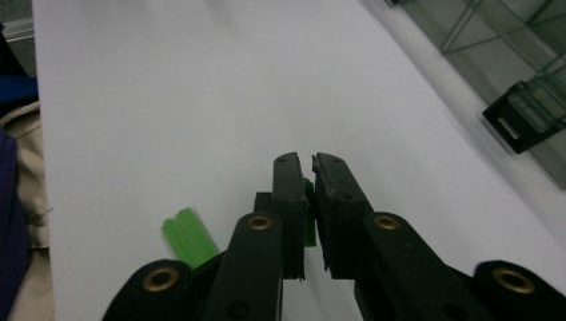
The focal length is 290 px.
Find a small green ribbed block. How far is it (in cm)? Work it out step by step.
Pixel: (186, 232)
Opposite edges: (172, 249), (206, 228)
Size in the image = √((206 − 172)² + (249 − 228)²) = 40 px
True size ≈ 1.6 cm
Depth = focal length × true size ÷ size in the image = 290 × 1.6 ÷ 40 = 11.6 cm
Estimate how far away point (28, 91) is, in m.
0.236
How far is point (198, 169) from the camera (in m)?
0.136
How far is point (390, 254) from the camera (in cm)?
5.9
